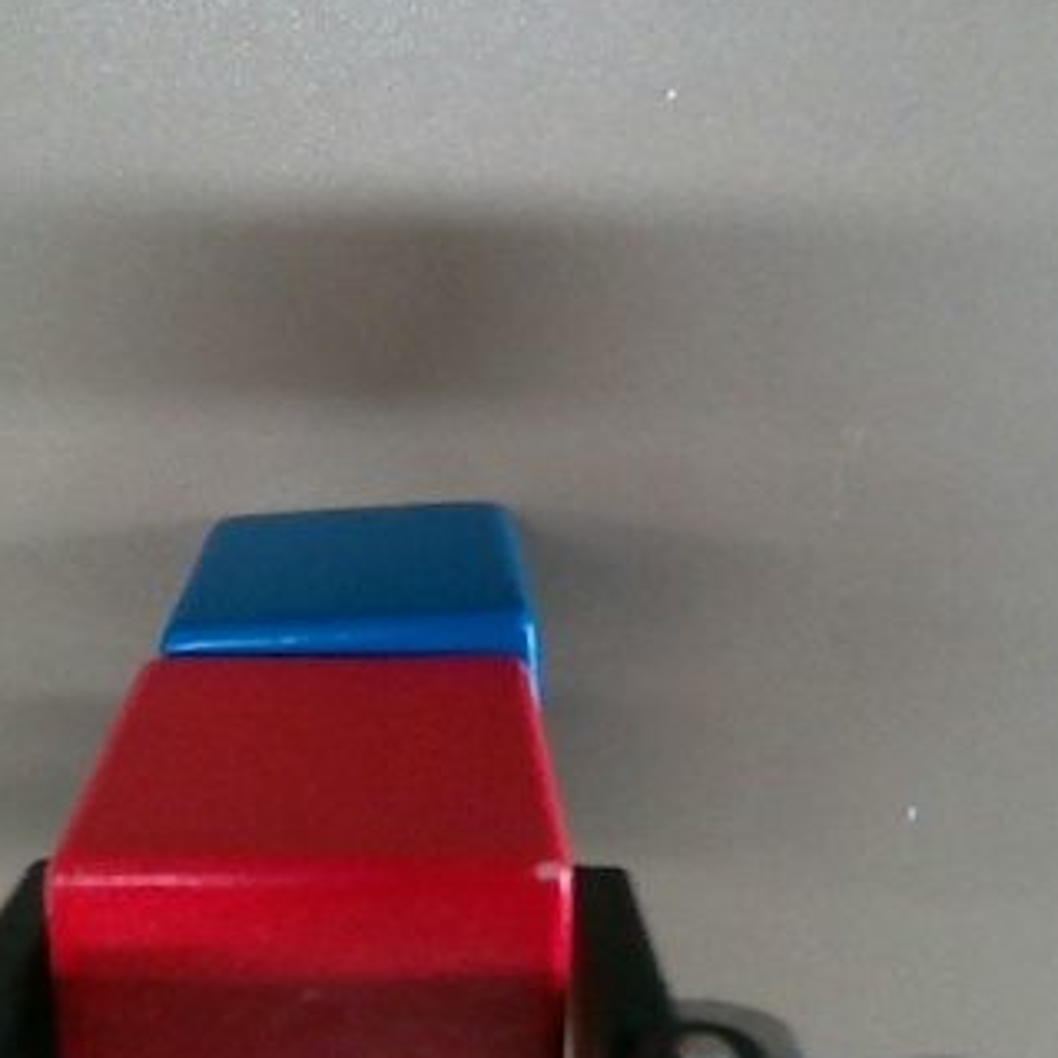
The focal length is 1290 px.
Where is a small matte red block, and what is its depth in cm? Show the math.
Pixel: (306, 903)
Edges: (54, 955), (568, 955)
Apparent span = 568 - 54 = 514 px
Physical span ~ 5.0 cm
Distance from the camera = focal length * physical span / apparent span = 1290 * 5.0 / 514 = 12.5 cm
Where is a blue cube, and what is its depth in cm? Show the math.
Pixel: (353, 582)
Edges: (196, 569), (530, 596)
Apparent span = sqrt((530 - 196)**2 + (596 - 569)**2) = 335 px
Physical span ~ 5.1 cm
Distance from the camera = focal length * physical span / apparent span = 1290 * 5.1 / 335 = 19.6 cm
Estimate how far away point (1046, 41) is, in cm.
19.3
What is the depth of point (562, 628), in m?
0.218
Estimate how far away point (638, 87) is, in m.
0.194
